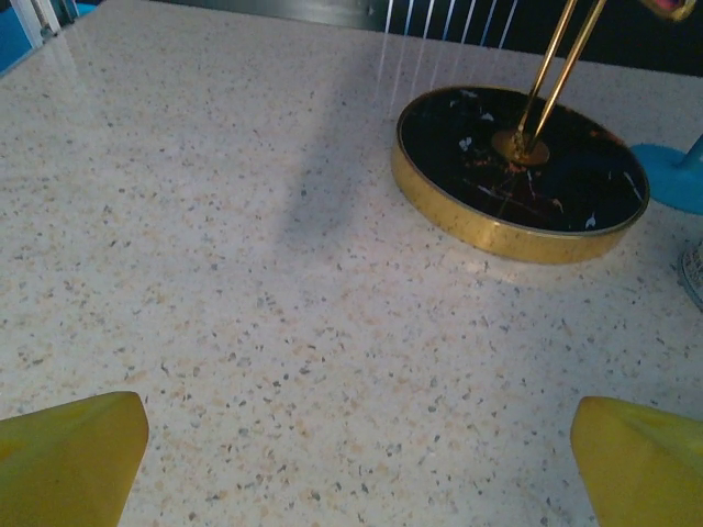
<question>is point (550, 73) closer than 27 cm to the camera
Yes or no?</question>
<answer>no</answer>
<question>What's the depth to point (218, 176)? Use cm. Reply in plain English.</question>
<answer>Depth: 25.0 cm.</answer>
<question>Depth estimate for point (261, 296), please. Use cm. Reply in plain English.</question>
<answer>Estimated at 19.8 cm.</answer>
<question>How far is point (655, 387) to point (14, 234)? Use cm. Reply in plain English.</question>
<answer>Approximately 30.7 cm.</answer>
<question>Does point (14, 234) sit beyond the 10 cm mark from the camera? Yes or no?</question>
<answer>yes</answer>
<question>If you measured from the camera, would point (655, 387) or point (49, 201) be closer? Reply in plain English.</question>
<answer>Going with point (655, 387).</answer>
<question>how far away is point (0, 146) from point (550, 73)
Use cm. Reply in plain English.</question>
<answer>About 42.5 cm.</answer>
